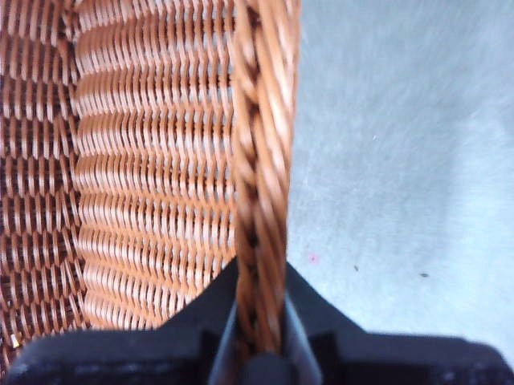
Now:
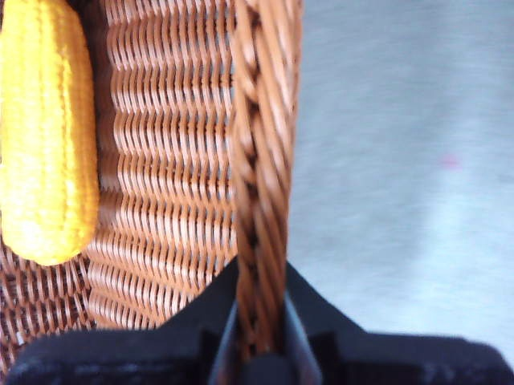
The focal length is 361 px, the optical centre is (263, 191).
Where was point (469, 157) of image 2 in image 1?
[325, 255]
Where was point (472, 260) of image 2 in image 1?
hidden
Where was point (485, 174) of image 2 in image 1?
[339, 267]
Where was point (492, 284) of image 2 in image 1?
hidden
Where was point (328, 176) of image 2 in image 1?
hidden
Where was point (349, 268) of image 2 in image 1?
hidden
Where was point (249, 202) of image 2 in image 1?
moved
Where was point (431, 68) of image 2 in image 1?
hidden
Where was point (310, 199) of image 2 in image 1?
hidden
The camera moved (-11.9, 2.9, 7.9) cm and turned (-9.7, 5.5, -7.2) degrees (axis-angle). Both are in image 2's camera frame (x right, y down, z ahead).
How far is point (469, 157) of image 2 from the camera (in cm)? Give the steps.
Same point in image 1: (325, 255)
Lens distortion: small
Without the rotation = (325, 255) rotated by (9.7, -5.5, 7.2) degrees = (285, 198)
Parallax in x = 285 − 469 = -184 px
Pixels from centre = 285 − 263 = 22 px
Depth = (focal length × move right − pixels from centre × move ahead) / parallax = (361 × (-11.9) − 22 × 7.9) / (-184) = (-4295.9 − 173.8) / (-184) = -4469.7 / (-184) = 24.3 cm
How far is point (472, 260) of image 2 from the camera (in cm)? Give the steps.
Same point in image 1: hidden, so can't triangulate
Depth by eye ≈ 25.3 cm
